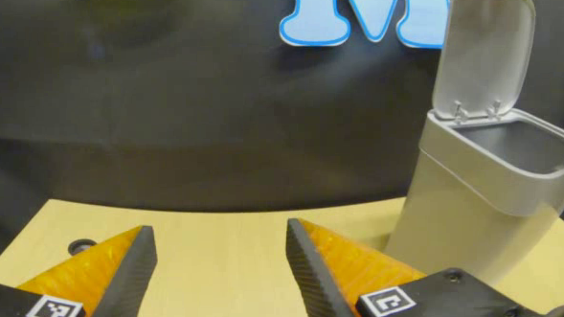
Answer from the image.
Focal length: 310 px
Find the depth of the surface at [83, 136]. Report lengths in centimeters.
Close to 46.8 centimeters.
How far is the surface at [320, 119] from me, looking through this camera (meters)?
Close to 0.528 meters.
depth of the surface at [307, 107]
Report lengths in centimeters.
Somewhere near 51.3 centimeters.
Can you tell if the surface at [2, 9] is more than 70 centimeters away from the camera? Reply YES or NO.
NO
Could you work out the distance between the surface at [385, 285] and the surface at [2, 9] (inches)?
Estimated: 25.7 inches.
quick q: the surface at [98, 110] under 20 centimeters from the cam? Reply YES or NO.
NO
